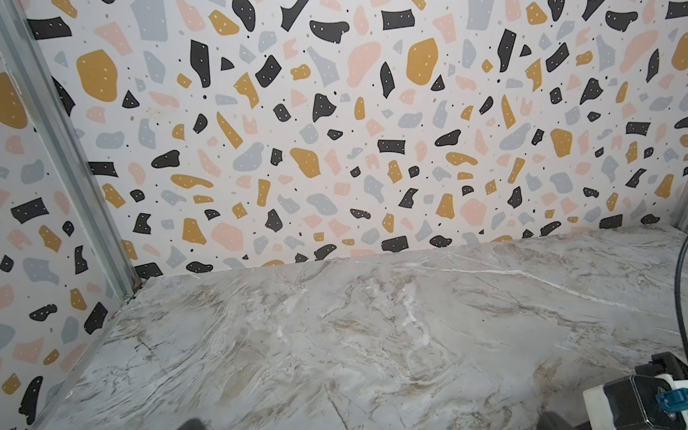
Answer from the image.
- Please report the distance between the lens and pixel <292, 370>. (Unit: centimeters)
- 42.7 centimeters
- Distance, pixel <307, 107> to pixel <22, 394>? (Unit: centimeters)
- 54.9 centimeters
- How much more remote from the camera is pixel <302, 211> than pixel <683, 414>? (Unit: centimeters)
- 46.0 centimeters
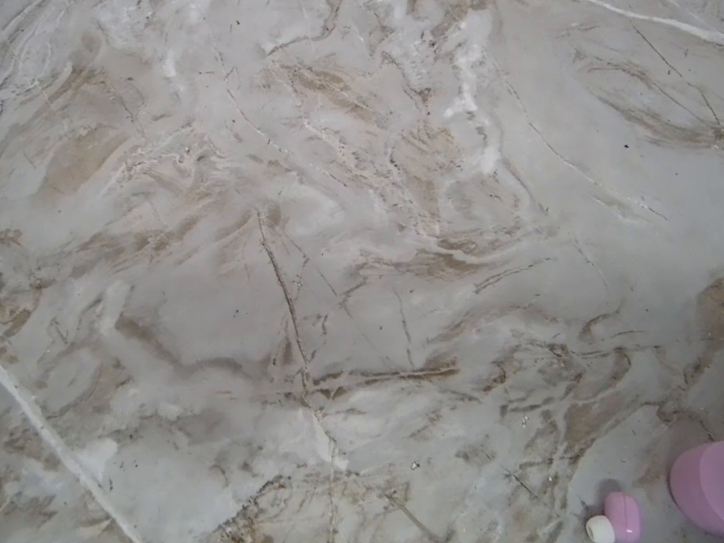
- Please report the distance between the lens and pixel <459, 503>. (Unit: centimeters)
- 26.4 centimeters
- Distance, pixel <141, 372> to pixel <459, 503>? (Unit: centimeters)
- 16.8 centimeters
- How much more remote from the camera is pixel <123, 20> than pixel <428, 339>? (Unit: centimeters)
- 5.0 centimeters
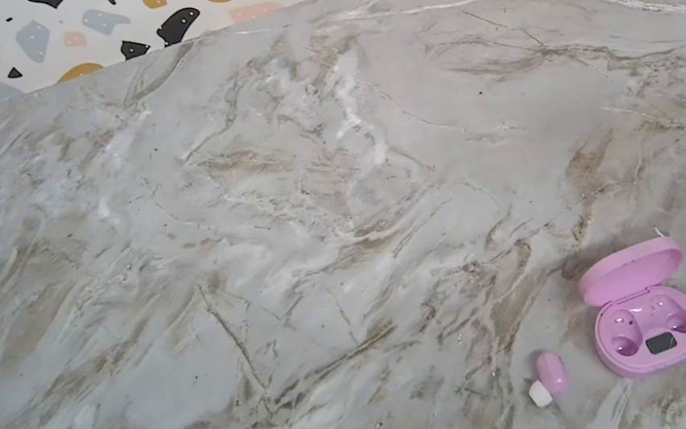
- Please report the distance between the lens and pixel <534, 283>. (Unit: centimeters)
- 32.5 centimeters
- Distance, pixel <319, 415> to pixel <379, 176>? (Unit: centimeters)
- 16.3 centimeters
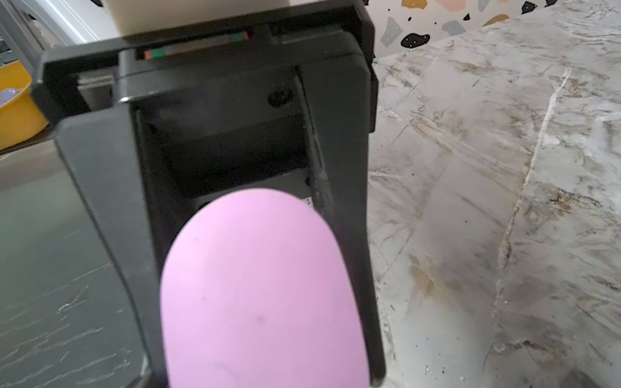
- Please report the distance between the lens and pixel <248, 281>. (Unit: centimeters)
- 9.4 centimeters
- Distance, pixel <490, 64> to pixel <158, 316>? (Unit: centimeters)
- 55.6 centimeters
